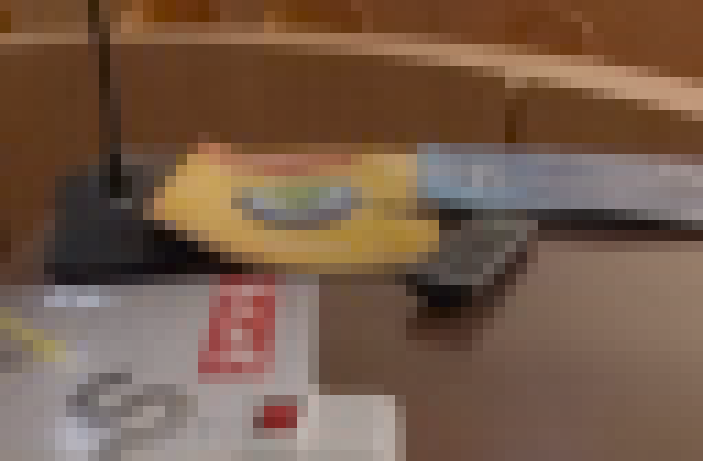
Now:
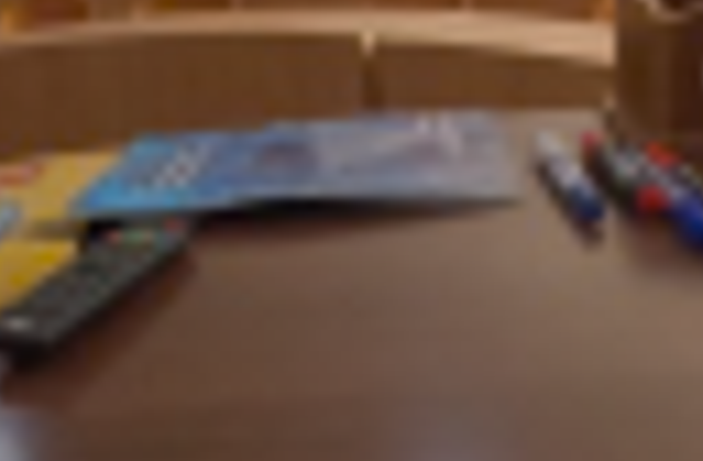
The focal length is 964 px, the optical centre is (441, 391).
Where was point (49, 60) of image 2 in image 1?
[196, 60]
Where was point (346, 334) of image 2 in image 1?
[687, 315]
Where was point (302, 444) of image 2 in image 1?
[693, 380]
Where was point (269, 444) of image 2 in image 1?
[670, 378]
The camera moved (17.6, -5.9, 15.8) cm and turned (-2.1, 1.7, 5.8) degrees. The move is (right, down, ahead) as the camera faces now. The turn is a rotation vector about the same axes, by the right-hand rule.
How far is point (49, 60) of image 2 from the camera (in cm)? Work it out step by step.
In image 1: (196, 60)
Lens distortion: too large to triangulate
Depth ~ 216.6 cm
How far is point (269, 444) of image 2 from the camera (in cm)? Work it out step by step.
In image 1: (670, 378)
Lens distortion: small
Corrected for the turn = (670, 378) rotated by (2.1, -1.7, -5.8) degrees = (636, 321)
Shift in x = 636 - 269 = 367 px
Pixels from centre = 636 - 441 = 195 px
Depth = (focal length * move right - pixels from centre * move ahead) / shift = (964 * 17.6 - 195 * 15.8) / 367 = (16966.4 - 3081) / 367 = 13885.4 / 367 = 37.8 cm
